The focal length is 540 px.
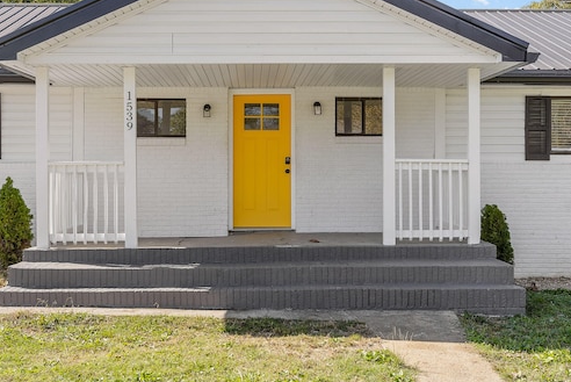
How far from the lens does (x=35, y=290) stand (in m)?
5.55

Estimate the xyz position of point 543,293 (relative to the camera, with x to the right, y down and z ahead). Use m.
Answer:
(3.14, 1.24, 6.81)

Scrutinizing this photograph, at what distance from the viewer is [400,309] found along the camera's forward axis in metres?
5.68

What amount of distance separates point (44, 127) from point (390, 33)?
400 centimetres

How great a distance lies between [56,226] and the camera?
6.12 m

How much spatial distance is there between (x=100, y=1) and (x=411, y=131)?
15.2 feet

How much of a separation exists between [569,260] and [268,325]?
17.1 ft

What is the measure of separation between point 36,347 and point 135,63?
3.10m

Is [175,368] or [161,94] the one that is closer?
[175,368]

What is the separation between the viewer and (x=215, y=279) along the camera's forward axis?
19.0 ft

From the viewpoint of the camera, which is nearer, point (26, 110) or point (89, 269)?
point (89, 269)

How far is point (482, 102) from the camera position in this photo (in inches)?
309

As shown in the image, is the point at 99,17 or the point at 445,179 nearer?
the point at 99,17

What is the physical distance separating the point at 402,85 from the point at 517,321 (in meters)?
3.65

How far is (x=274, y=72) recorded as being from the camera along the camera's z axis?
682 cm

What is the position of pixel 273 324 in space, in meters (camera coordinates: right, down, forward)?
(-0.12, 1.24, 5.06)

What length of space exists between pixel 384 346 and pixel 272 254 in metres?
1.95

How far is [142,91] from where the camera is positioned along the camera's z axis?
25.1 ft

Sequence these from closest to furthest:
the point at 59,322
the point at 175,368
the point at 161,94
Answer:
1. the point at 175,368
2. the point at 59,322
3. the point at 161,94

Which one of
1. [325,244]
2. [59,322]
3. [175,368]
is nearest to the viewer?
[175,368]

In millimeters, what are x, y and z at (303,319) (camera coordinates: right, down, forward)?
(169, 1244, 5266)

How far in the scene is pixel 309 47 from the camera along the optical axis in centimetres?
588

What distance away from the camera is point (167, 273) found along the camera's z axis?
226 inches
